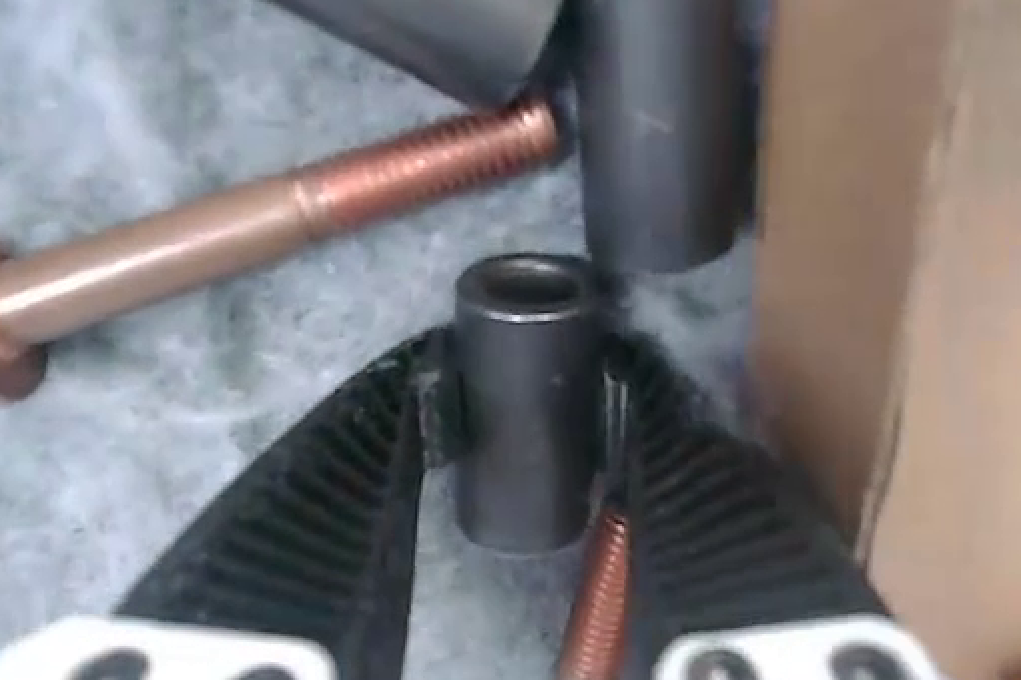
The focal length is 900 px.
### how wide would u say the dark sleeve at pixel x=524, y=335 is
1.7 cm

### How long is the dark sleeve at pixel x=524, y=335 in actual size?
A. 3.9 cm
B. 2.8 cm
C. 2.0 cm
A.

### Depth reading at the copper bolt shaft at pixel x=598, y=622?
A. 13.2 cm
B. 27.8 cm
A.

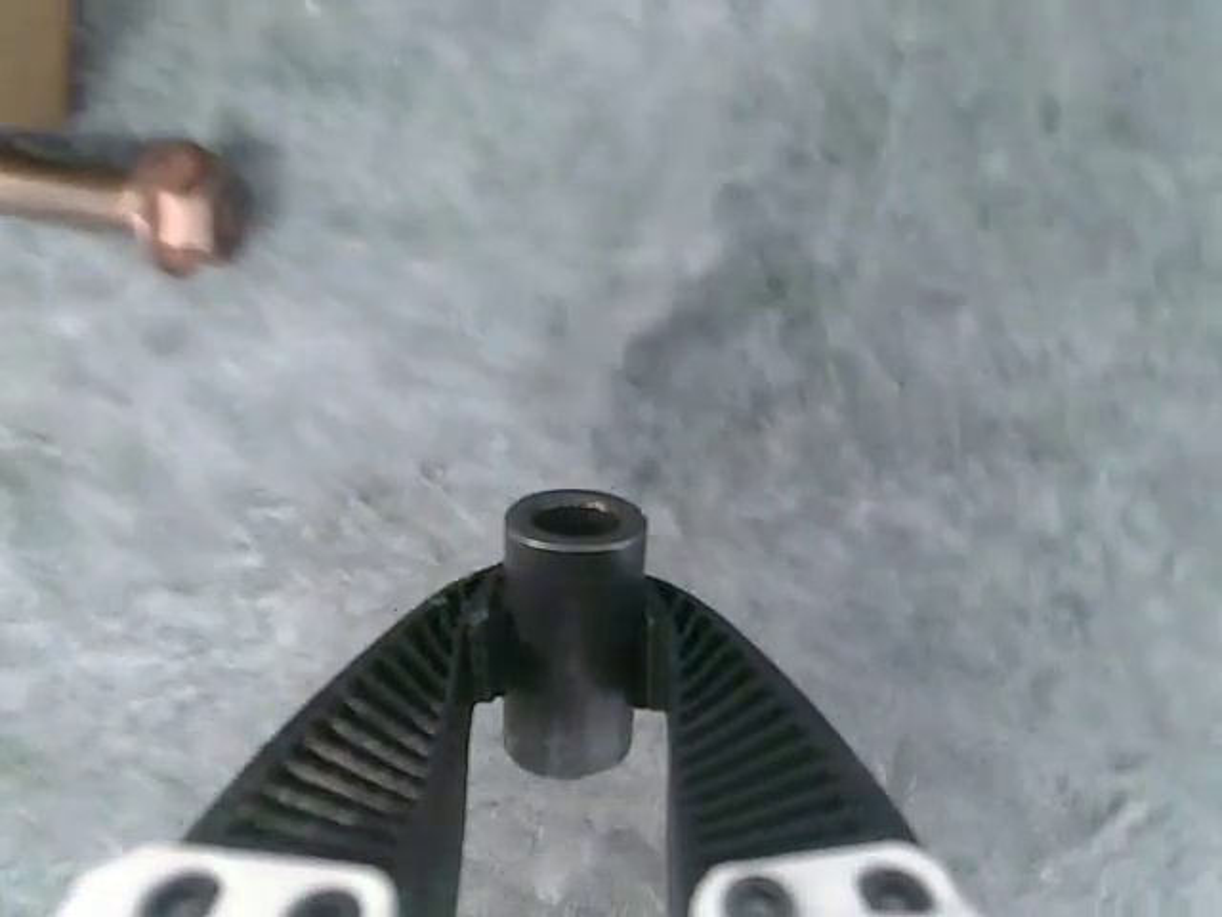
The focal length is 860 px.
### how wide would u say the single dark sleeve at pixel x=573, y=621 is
1.7 cm

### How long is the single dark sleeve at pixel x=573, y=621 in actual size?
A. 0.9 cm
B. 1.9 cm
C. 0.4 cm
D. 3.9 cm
D.

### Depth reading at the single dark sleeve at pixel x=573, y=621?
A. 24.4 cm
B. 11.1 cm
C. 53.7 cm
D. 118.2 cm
B.

